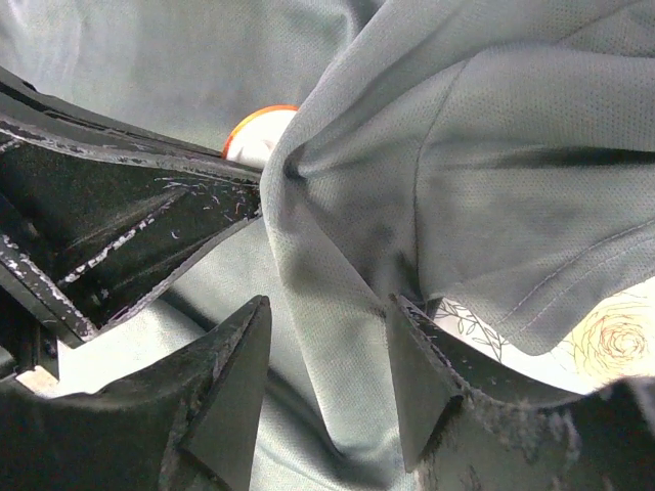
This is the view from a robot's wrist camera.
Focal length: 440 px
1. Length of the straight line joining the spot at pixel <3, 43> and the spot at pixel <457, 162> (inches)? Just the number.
12
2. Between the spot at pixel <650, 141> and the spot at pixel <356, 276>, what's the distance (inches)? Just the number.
4
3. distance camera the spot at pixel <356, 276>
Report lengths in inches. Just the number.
6
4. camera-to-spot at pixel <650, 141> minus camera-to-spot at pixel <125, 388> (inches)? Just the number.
3
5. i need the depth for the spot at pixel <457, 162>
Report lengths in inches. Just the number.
7
